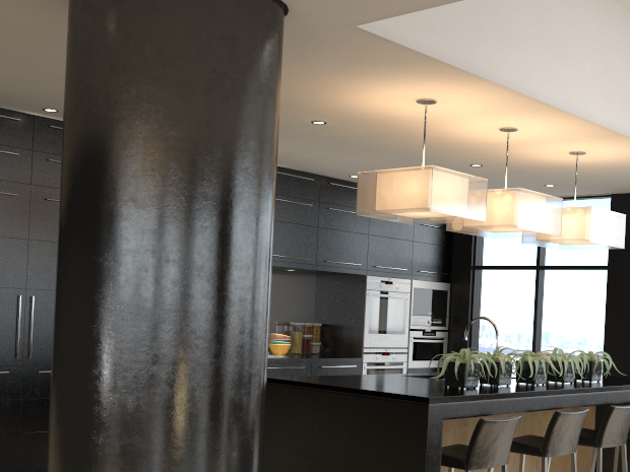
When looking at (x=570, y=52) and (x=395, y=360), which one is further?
(x=395, y=360)

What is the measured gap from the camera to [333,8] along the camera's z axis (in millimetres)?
3844

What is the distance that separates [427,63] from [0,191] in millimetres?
3136

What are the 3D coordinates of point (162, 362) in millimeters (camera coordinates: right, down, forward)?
(-593, 493, 3464)

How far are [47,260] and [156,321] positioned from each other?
313 cm

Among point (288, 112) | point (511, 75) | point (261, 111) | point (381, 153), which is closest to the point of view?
point (261, 111)

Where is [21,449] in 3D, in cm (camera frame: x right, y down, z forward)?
(-203, 147, 614)

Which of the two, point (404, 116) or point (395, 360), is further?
point (395, 360)

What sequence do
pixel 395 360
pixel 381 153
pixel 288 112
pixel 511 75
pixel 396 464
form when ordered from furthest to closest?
pixel 395 360 → pixel 381 153 → pixel 288 112 → pixel 511 75 → pixel 396 464

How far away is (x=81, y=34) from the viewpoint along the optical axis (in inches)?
145

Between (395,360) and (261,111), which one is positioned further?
(395,360)

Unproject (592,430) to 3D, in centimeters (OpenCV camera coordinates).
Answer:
(190, 133, 601)

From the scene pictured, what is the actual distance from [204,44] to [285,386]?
2.21 metres

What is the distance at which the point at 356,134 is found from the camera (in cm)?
644

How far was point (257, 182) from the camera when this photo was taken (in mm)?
3664

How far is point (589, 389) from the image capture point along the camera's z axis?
18.3ft

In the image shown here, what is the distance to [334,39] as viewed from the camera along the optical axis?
426 cm

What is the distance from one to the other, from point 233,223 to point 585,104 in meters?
2.94

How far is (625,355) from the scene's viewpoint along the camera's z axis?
835 centimetres

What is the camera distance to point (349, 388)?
4.75 meters

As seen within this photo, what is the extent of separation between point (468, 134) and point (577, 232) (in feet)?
3.42

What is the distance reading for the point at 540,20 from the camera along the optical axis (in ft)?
17.1

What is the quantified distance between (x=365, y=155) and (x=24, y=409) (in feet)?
10.6
